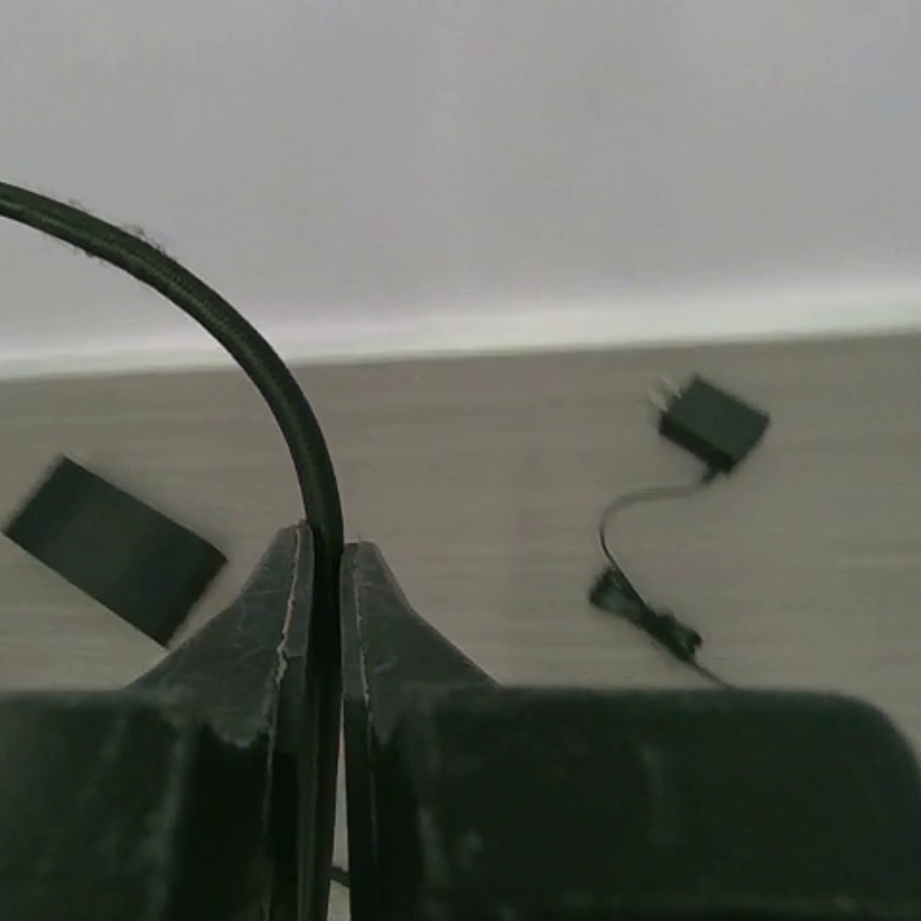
The true width of the plug near (x=710, y=423) is 2.1 inches.
The plug near (x=710, y=423) has a depth from the camera of 18.4 inches.
